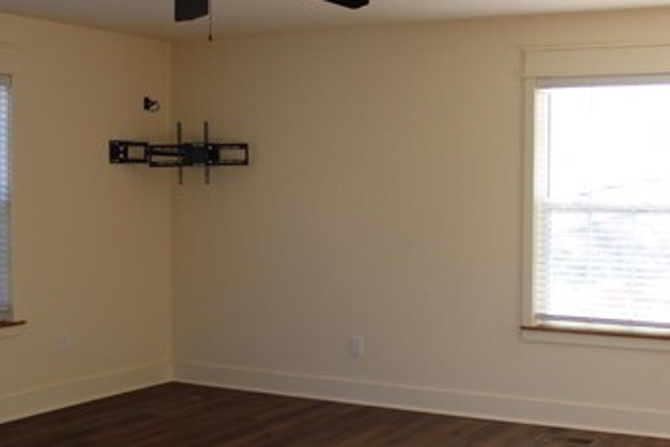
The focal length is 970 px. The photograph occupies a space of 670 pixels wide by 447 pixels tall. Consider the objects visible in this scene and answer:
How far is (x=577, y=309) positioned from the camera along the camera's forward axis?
571 cm

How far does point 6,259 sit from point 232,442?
1.82m

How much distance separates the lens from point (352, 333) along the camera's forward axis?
21.1 ft

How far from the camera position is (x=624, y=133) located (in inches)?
218

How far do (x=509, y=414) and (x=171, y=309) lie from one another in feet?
8.79

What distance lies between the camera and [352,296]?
21.1 feet

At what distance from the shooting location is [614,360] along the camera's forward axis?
556cm

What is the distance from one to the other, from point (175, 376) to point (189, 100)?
2.01 m

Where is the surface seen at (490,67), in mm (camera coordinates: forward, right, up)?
(5873, 947, 953)

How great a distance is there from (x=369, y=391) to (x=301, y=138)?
68.7 inches

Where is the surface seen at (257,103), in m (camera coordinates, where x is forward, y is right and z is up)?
(6.77, -0.53, 0.82)

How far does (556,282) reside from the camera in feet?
19.0

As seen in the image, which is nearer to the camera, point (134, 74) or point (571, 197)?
point (571, 197)

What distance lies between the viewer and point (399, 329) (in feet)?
20.5

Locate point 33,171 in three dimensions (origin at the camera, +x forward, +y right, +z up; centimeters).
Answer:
(617, -185, 32)

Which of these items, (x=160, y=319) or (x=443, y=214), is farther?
(x=160, y=319)

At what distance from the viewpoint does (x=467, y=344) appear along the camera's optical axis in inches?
237

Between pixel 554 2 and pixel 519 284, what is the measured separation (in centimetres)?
168

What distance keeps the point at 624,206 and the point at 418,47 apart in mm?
1632

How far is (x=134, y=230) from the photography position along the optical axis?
6913mm
